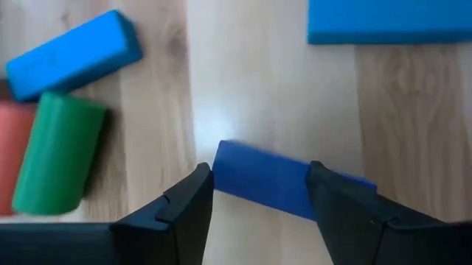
If the light blue bar is tapped gently on its right side as the camera sees it, so it shifts a bit, are the dark blue block at (276, 183) and the light blue bar closer together or further apart afterwards? further apart
Scanning the photo from the right edge inward, does the dark blue block at (276, 183) show up later than the green cylinder at (55, 162)? no
If the screen darkens row by row starting at the top, which of the light blue bar or the green cylinder at (55, 162) goes dark first? the light blue bar
To centre the light blue bar in the next shot, should the wrist yaw right or left? left
Which of the green cylinder at (55, 162) or the light blue bar has the larger y coordinate if y increases downward in the image? the green cylinder
To fix the centring error on the green cylinder at (55, 162), should the camera be rotated right or left? left
